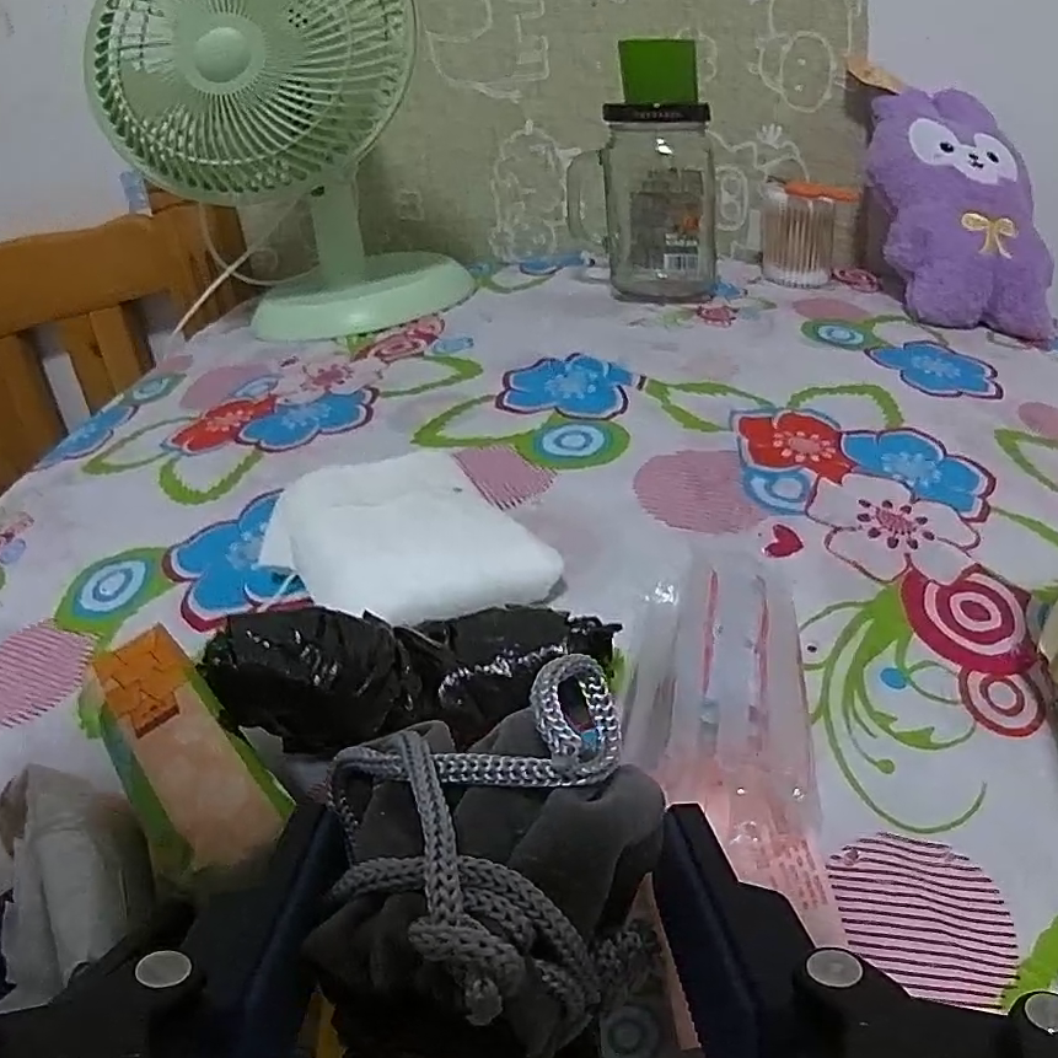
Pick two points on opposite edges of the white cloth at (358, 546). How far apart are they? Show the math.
Actual size ≈ 9.0 cm
Endpoints: (262, 563), (514, 521)
Size in pixels = sqrt((514 - 262)^2 + (563 - 521)^2) = 255 px
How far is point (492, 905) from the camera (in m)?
0.090
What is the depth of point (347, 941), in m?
0.092
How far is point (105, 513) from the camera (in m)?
0.335
